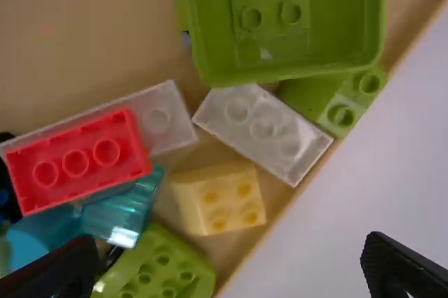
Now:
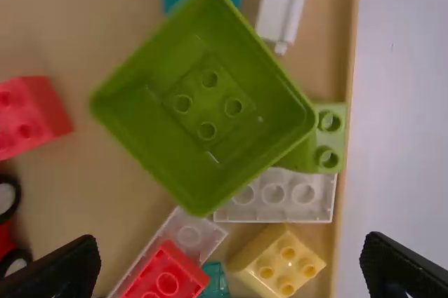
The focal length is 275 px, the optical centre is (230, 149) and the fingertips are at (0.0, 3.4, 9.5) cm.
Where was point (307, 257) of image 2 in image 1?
[256, 204]
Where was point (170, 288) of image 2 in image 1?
[107, 158]
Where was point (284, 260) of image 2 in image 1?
[234, 195]
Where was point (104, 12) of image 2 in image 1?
out of view
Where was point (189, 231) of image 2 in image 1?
[160, 114]
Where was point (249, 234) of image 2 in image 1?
[212, 159]
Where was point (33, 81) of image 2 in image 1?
out of view
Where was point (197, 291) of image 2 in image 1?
[135, 175]
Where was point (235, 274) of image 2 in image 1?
[175, 186]
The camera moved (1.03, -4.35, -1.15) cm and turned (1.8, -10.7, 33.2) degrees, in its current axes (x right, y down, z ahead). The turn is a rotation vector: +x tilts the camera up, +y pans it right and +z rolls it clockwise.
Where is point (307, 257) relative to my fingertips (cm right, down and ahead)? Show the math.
Match in image 1: (256, 204)
Lens distortion: small
Corrected for the turn = (256, 204) rotated by (-1.8, 10.7, -33.2) degrees = (337, 176)
Shift in y = 176 - 257 = -81 px
Pixels from centre = 176 - 149 = 27 px
Depth = (focal length · move down - pixels from centre · move ahead) / shift = (275 · (-4.35) - 27 · (-1.15)) / (-81) = (-1196.25 - (-31.05)) / (-81) = -1165.2 / (-81) = 14.4 cm
Right of the camera = (x - centre x) · depth / focal length = (307 - 230) · 14.4 / 275 = 4.0 cm
Down from the camera = (y - centre y) · depth / focal length = (257 - 149) · 14.4 / 275 = 5.7 cm
Offset = (right, down, depth) - fingertips = (4.0, 5.7, 14.4) - (0.0, 3.4, 9.5) = (4.0, 2.3, 4.9) cm
Between the fingers? no
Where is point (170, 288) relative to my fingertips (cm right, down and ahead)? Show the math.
Match in image 1: (107, 158)
Lens distortion: small
Corrected for the turn = (107, 158) rotated by (-1.8, 10.7, -33.2) degrees = (187, 214)
Shift in y = 214 - 288 = -74 px
Pixels from centre = 214 - 149 = 65 px
Depth = (focal length · move down - pixels from centre · move ahead) / shift = (275 · (-4.35) - 65 · (-1.15)) / (-74) = (-1196.25 - (-74.75)) / (-74) = -1121.5 / (-74) = 15.2 cm
Right of the camera = (x - centre x) · depth / focal length = (170 - 230) · 15.2 / 275 = -3.3 cm
Down from the camera = (y - centre y) · depth / focal length = (288 - 149) · 15.2 / 275 = 7.7 cm
Offset = (right, down, depth) - fingertips = (-3.3, 7.7, 15.2) - (0.0, 3.4, 9.5) = (-3.3, 4.3, 5.7) cm
Between the fingers? no
